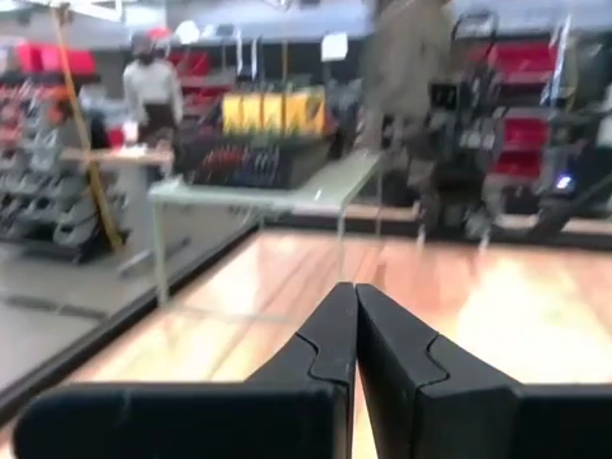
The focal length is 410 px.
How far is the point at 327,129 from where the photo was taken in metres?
0.59

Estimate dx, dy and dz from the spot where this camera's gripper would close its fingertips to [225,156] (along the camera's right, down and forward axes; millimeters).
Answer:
(-99, -97, 330)

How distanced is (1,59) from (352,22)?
113.50 inches

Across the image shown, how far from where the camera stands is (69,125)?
2557mm

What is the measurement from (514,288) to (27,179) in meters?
3.02

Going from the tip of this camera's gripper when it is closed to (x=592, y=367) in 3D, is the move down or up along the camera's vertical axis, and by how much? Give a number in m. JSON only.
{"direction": "down", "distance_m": 0.114}

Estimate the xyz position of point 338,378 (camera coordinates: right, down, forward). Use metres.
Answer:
(0.005, 0.022, 0.060)

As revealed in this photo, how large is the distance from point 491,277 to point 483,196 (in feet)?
0.62

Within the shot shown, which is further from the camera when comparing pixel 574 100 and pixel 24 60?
pixel 574 100

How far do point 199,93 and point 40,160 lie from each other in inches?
88.38

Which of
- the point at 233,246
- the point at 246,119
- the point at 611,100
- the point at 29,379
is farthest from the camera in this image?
the point at 611,100

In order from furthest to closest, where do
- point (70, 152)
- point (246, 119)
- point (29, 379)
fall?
point (70, 152) > point (246, 119) > point (29, 379)

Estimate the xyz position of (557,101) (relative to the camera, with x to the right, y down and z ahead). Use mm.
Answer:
(2204, -1122, 3529)

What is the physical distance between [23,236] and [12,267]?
22.0 cm

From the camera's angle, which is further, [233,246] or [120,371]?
[233,246]

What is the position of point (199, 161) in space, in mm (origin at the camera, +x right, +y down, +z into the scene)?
(-114, -73, 449)

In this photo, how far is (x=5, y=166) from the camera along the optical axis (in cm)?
271.0

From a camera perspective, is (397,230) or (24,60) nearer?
(397,230)

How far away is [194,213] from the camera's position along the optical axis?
3844 millimetres

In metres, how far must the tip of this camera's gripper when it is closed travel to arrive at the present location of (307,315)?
0.40

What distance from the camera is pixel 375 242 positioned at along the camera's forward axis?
736 mm

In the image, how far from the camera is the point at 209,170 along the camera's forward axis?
45.1cm

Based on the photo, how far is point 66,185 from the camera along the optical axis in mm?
2635

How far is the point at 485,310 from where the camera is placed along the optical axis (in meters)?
0.50

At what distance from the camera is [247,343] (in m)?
0.44

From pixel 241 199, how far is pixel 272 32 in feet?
13.85

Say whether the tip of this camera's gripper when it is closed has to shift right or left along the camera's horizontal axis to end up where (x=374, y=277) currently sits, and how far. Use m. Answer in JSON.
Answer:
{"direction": "right", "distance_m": 0.086}
